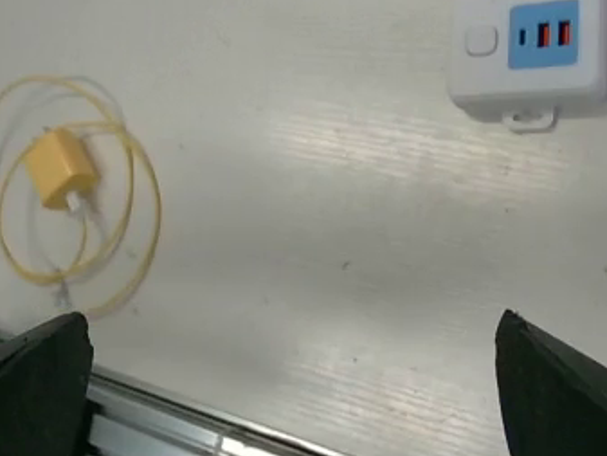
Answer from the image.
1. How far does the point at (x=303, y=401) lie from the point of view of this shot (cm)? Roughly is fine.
43 cm
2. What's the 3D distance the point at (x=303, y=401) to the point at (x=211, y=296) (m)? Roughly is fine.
0.09 m
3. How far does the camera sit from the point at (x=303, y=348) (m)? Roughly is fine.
0.43 m
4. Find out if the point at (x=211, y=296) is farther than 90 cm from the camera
no
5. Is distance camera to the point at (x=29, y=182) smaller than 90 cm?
yes
